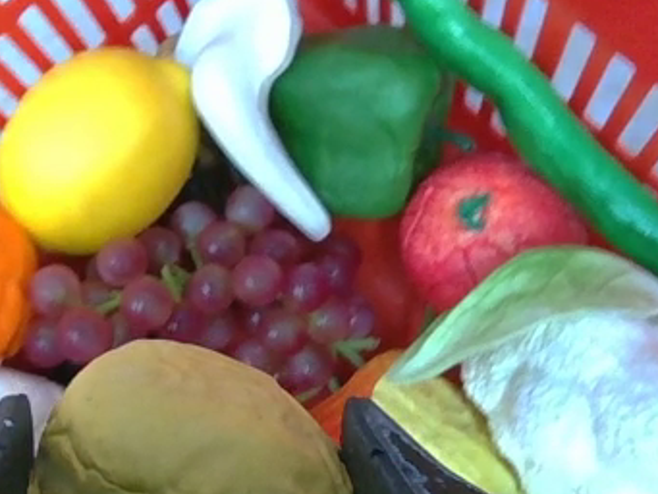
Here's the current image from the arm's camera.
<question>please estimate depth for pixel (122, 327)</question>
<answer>around 285mm</answer>
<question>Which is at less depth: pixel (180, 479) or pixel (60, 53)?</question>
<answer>pixel (180, 479)</answer>
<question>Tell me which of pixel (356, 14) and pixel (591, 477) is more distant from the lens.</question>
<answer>pixel (356, 14)</answer>
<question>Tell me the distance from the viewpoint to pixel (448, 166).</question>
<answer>around 314mm</answer>
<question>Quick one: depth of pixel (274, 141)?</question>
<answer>around 304mm</answer>
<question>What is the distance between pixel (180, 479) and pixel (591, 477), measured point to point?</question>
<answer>around 161mm</answer>
